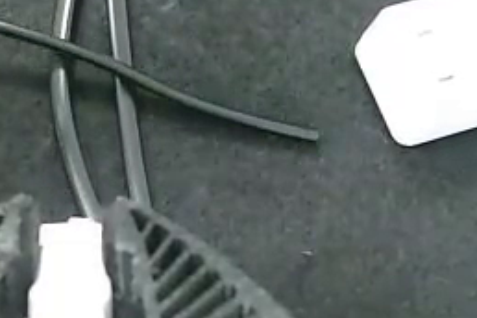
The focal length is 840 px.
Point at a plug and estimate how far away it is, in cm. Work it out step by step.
Pixel: (63, 315)
Opposite edges: (29, 298), (107, 312)
Size in pixels = sqrt((107 - 29)^2 + (312 - 298)^2) = 79 px
True size: about 1.1 cm
Distance from the camera = focal length * true size / size in pixels = 840 * 1.1 / 79 = 11.7 cm
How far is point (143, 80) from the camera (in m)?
0.203
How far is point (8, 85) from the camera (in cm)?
20.7
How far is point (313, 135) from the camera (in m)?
0.200
